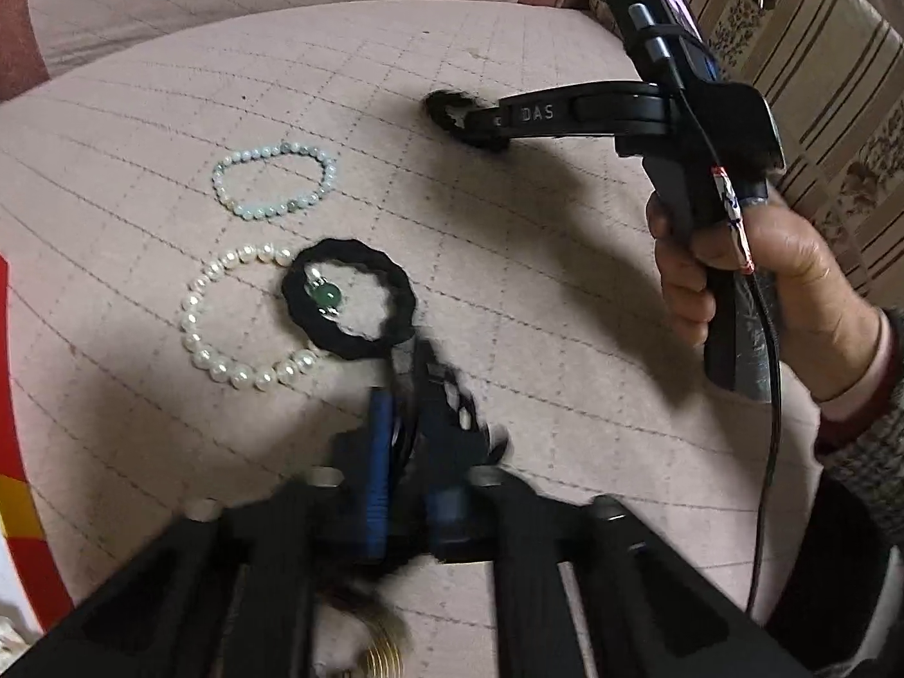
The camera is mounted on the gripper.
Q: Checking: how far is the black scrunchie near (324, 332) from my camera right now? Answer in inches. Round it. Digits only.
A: 6
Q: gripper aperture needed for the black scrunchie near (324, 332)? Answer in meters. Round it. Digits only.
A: 0.05
